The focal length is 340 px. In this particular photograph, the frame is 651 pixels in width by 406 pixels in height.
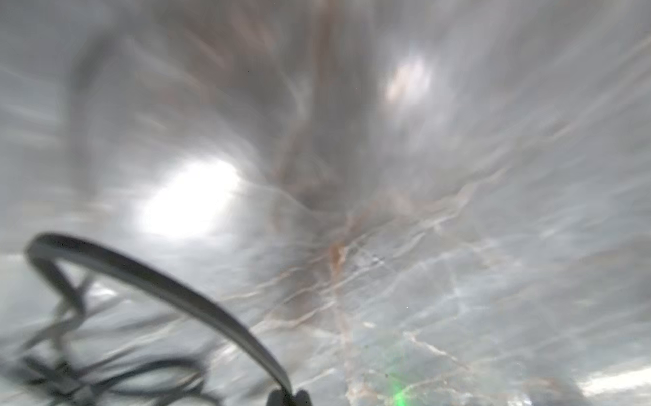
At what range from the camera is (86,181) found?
6.0cm

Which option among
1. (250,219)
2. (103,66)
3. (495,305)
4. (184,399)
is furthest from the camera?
(184,399)

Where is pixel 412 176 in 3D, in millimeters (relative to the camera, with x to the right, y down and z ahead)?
(17, -5, 69)

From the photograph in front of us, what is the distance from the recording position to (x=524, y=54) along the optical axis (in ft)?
0.19

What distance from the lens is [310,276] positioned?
0.09m

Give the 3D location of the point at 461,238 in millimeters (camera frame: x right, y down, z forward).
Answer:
(31, 8, 83)

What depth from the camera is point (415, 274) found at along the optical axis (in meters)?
0.09

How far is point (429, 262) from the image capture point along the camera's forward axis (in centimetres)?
8.8

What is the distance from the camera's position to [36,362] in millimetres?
100

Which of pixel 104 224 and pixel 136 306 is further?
pixel 136 306

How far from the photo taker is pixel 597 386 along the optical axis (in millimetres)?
153

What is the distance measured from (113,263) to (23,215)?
2.0 cm

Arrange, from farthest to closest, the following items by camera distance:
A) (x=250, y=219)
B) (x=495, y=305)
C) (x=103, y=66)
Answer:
(x=495, y=305)
(x=250, y=219)
(x=103, y=66)

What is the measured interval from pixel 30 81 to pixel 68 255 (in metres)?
0.04

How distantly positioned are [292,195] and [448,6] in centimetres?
3.9

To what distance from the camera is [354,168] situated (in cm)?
6.6

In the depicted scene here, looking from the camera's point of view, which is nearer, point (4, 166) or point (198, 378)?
point (4, 166)

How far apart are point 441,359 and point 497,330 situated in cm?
2.1

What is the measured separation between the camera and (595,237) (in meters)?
0.09

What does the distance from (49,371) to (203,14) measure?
0.12 metres

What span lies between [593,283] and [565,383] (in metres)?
0.07

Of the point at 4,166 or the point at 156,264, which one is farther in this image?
the point at 156,264

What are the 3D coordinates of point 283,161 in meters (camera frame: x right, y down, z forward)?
(-0.008, -0.007, 0.063)
